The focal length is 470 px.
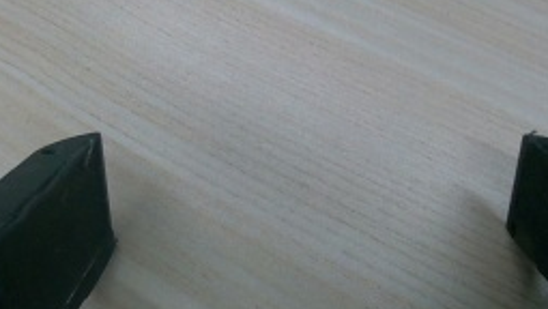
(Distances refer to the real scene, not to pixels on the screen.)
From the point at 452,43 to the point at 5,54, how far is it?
0.391ft

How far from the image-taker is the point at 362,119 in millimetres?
114

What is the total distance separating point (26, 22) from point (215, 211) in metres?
0.077

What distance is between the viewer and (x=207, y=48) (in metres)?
0.123

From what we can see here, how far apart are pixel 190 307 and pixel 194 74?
0.186 feet

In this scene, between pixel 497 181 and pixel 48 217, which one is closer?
pixel 48 217

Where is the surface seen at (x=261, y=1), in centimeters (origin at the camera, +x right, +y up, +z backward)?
(-0.4, 4.3, -12.9)

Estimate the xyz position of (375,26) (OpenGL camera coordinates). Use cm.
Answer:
(2.8, 3.5, -12.6)

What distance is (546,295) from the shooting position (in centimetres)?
9.8

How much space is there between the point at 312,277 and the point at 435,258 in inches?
1.04

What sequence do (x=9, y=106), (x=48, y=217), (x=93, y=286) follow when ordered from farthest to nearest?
(x=9, y=106)
(x=93, y=286)
(x=48, y=217)

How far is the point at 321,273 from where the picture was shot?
0.099 metres

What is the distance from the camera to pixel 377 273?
10.0 centimetres

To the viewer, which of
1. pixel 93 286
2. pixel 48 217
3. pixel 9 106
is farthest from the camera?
pixel 9 106

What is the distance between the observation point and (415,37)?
12.5cm

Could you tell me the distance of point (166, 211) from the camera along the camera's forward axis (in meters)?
0.104

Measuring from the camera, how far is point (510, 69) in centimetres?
12.1

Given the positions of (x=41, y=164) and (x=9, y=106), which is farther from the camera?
(x=9, y=106)

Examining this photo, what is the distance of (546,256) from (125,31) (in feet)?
0.361

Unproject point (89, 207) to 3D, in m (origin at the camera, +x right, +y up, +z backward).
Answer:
(-0.031, -0.009, -0.077)

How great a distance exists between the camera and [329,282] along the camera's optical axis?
0.099 meters

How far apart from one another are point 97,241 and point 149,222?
2.2 cm
